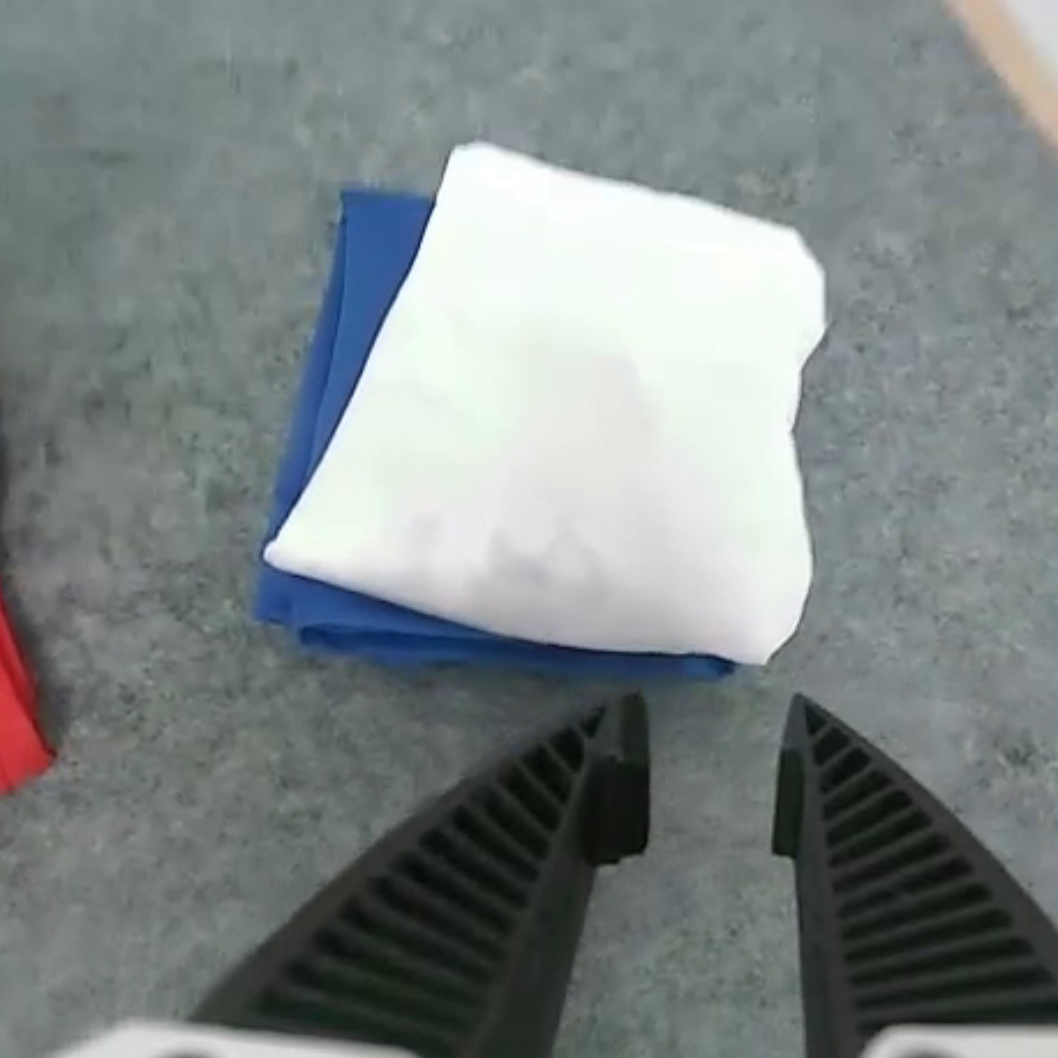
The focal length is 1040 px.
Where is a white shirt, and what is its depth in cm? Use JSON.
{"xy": [583, 442], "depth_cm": 27.9}
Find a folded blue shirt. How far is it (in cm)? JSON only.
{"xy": [361, 303], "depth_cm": 29.2}
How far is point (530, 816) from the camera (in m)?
0.11
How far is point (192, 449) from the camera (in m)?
0.28
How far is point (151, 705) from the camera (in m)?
0.27
